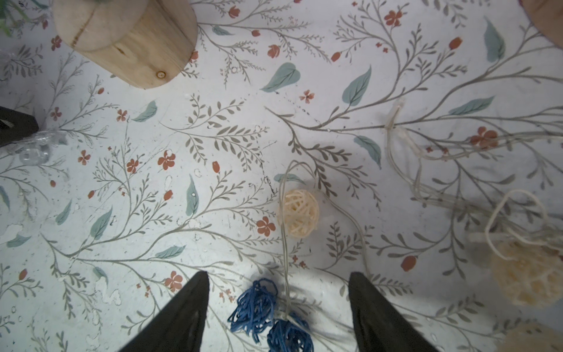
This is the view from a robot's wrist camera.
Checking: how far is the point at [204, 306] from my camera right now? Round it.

I'd say 4 inches.

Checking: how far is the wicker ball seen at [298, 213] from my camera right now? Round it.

I'd say 6 inches.

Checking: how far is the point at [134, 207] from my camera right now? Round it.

I'd say 7 inches.

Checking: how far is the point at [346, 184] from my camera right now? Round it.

I'd say 6 inches.

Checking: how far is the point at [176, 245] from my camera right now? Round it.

I'd say 7 inches.

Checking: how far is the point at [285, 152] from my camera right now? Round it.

I'd say 6 inches.

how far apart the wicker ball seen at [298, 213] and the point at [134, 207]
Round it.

About 6 inches, straight-line.

